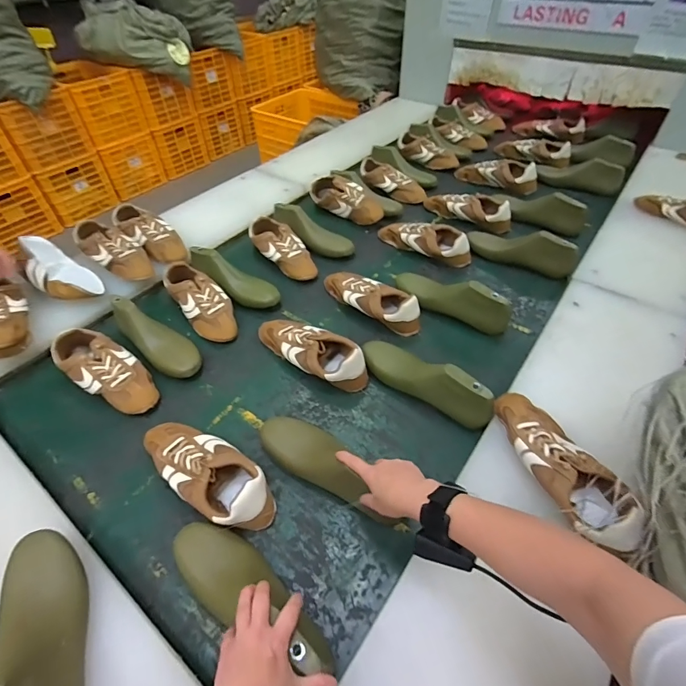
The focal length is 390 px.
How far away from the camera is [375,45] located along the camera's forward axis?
186.2 centimetres

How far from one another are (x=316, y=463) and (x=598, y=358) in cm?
58.2

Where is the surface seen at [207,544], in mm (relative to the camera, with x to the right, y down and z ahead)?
(-196, 290, 560)

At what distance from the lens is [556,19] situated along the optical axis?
55.34 inches

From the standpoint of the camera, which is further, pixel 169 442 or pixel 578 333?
pixel 578 333

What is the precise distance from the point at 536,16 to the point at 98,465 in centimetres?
197.3

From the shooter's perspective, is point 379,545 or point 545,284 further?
point 545,284

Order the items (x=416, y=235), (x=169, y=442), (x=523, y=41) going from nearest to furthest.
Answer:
(x=169, y=442), (x=416, y=235), (x=523, y=41)

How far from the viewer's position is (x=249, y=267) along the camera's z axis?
1.069m

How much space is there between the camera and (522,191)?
4.350 feet

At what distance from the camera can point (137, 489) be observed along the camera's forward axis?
2.165 feet

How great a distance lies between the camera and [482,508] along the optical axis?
41.0 cm

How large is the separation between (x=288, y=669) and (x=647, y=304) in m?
0.991

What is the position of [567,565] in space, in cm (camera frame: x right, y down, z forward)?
(19.0, 18.8, 32.9)

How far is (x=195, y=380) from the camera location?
813mm

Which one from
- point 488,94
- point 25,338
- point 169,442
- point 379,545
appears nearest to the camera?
point 379,545

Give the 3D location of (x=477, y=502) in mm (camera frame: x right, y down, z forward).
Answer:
(145, 172, 420)

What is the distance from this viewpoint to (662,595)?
0.931 feet

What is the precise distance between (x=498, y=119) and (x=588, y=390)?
1460 mm

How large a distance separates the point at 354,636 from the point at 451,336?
578mm

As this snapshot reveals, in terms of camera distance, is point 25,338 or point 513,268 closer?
point 25,338

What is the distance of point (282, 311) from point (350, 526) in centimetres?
51.8

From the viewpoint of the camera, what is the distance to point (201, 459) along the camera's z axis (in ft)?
2.014
